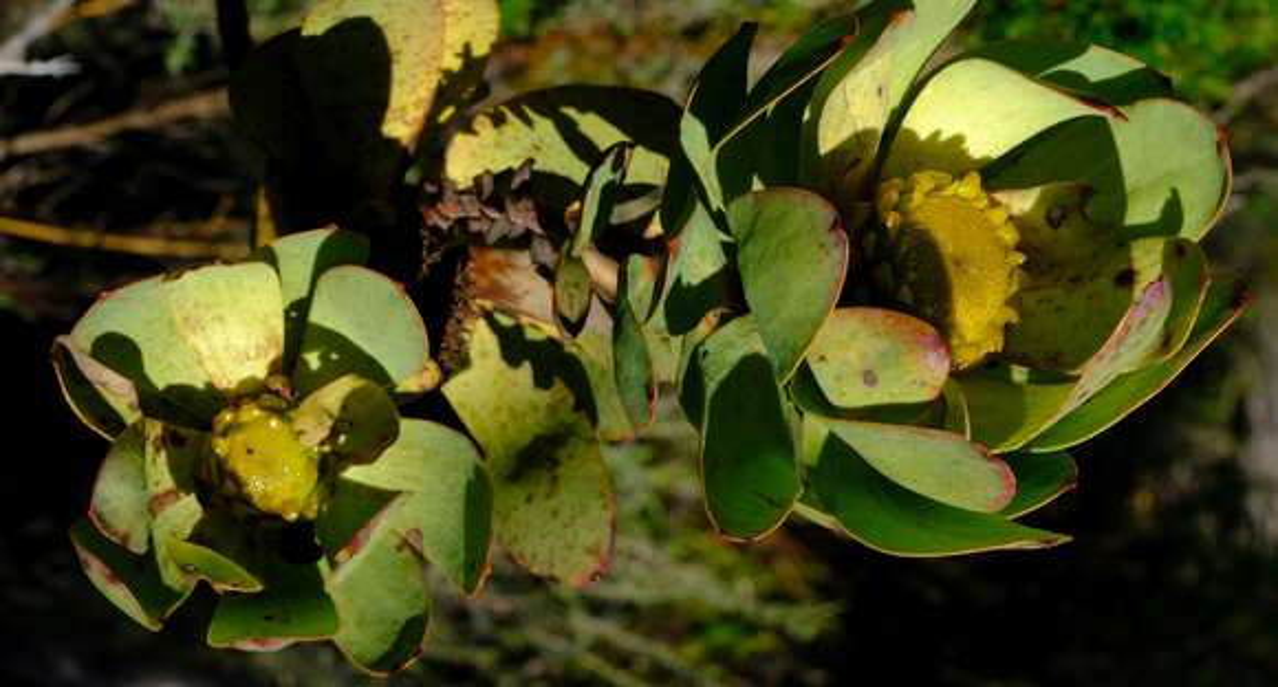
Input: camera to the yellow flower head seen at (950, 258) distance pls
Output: Depth: 13.5 in.
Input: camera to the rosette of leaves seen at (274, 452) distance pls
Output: Depth: 13.5 in.
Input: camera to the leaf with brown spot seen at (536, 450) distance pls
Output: Depth: 14.3 in.
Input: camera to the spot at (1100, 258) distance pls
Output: Depth: 13.7 in.
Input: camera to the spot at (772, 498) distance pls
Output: Depth: 12.3 in.
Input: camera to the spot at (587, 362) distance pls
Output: Depth: 14.3 in.
